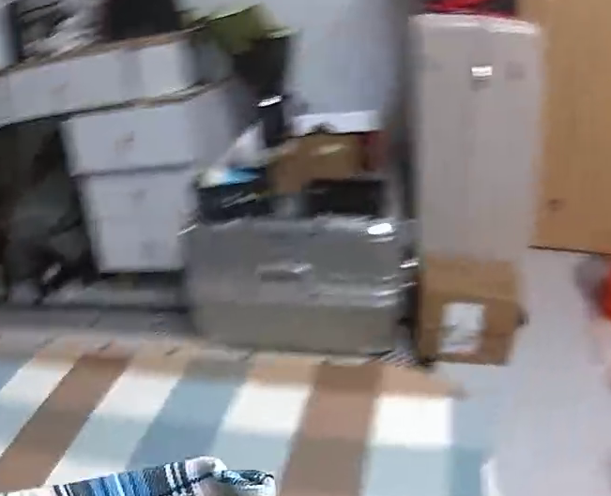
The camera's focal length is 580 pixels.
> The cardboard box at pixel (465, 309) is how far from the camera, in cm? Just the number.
118.3
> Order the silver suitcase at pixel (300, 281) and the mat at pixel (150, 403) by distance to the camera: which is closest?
mat
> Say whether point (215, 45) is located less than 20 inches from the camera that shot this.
nope
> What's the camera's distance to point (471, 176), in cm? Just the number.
125.6
